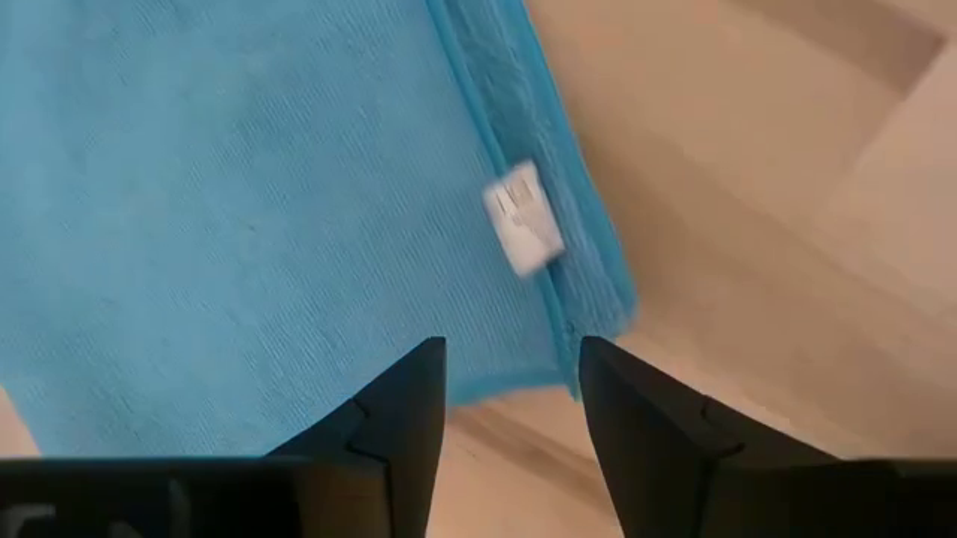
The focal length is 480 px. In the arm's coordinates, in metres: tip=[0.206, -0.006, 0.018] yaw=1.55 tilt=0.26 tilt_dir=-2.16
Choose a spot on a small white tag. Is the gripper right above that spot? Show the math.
Small white tag: at (521, 220)
Where the gripper would land: (540, 308)
Error right in the picture ≈ -0.006 m
Error up in the picture ≈ 0.026 m
Picture right, in the arm's axes = (cos(yaw), sin(yaw)) = (cos(1.55), sin(1.55)) = (0.021, 1.000)
Picture up, in the arm's axes = (-sin(yaw), cos(yaw)) = (-1.000, 0.021)
Move = error right × picture right + error up × picture up = -0.006 × (0.021, 1.000) + 0.026 × (-1.000, 0.021) = (-0.026, -0.005) m
New position = tip + move = (0.206, -0.006) + (-0.026, -0.005) = (0.180, -0.011) m
Length of the move = √((-0.026)² + (-0.005)²) = 0.026 m
Lined up (within 0.02 m)? 0.026 ≥ 0.02, so no
